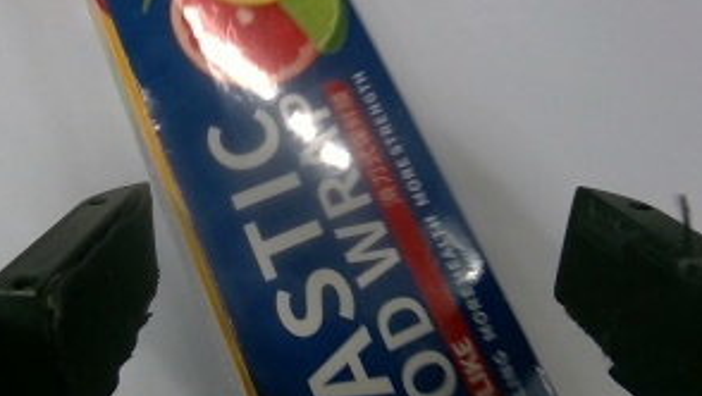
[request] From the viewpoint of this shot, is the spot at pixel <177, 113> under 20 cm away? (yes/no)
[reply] yes
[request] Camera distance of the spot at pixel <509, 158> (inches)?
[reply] 6.9 in
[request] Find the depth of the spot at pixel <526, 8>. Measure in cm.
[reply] 19.4 cm
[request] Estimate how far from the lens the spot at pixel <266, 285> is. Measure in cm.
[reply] 9.7 cm
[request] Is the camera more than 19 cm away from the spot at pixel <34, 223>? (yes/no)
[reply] no
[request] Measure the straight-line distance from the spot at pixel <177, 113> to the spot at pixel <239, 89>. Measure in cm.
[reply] 1.4 cm
